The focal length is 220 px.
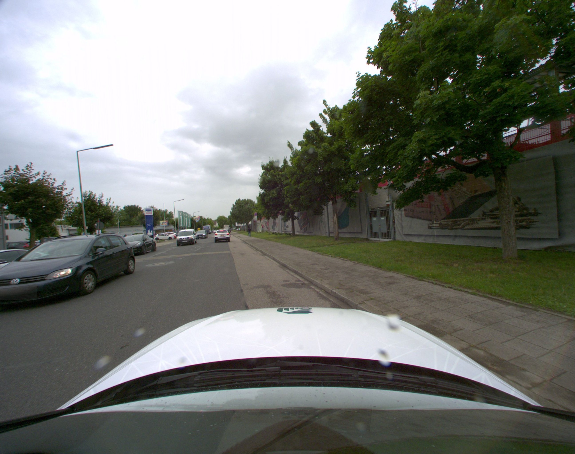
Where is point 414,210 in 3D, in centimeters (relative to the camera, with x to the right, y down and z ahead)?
(653, -82, 1142)

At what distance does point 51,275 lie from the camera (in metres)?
5.21

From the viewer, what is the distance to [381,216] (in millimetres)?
13909

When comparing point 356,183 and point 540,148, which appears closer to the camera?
point 540,148

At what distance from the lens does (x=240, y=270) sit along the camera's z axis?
7929mm

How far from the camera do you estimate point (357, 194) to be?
632 inches

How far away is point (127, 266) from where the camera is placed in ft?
25.5

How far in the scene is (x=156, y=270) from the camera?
28.7 feet

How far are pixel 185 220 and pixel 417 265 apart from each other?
61312mm

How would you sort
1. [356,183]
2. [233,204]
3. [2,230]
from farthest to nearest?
1. [233,204]
2. [2,230]
3. [356,183]

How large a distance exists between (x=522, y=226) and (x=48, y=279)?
14.0 m

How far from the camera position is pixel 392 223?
13.0 metres

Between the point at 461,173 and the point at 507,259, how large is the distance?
3.47 m

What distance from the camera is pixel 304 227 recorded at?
27.3 m

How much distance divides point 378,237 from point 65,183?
75.4 feet

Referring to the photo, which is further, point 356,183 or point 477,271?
point 356,183

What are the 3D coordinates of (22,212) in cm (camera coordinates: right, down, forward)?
(-1733, -85, 1388)

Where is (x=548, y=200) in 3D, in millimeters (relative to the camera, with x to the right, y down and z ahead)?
(8056, -767, 6734)

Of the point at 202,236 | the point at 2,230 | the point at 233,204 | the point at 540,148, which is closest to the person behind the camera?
the point at 540,148

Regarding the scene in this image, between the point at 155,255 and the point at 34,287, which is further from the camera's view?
the point at 155,255

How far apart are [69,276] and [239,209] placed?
59991 mm

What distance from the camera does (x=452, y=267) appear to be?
5.62 meters

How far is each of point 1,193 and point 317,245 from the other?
65.0ft
